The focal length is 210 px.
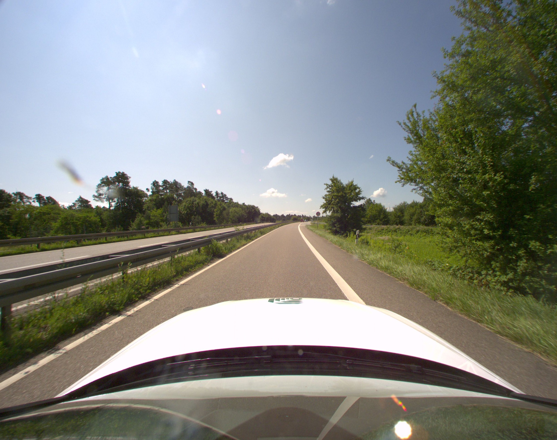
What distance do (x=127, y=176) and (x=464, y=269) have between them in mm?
93559

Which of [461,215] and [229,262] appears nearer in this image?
[461,215]

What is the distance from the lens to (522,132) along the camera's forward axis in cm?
397

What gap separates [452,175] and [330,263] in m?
4.27

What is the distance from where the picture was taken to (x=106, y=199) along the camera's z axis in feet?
234

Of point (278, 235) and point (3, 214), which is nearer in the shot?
point (278, 235)

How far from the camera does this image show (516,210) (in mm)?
4466

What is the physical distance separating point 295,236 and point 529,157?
1514 cm

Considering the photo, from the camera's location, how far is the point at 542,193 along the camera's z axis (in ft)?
13.2

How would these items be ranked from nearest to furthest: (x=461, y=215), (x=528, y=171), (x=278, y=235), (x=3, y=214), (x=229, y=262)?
(x=528, y=171) < (x=461, y=215) < (x=229, y=262) < (x=278, y=235) < (x=3, y=214)

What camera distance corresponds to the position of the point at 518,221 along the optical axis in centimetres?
412

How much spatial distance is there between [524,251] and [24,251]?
62.7 feet

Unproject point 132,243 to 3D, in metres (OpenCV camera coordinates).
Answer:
(-9.98, 1.66, 13.92)

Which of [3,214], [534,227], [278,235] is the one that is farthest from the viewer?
[3,214]

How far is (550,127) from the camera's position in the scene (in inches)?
140

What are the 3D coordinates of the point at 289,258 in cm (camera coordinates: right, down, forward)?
(28, 154, 817)

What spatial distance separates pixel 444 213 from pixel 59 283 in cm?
898

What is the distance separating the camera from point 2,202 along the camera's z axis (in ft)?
255

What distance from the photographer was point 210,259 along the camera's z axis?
796 centimetres

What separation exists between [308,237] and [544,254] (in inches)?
561

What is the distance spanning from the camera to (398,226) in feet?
109

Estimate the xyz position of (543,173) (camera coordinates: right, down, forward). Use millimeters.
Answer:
(4684, -805, 3738)

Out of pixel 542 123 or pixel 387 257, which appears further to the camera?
pixel 387 257
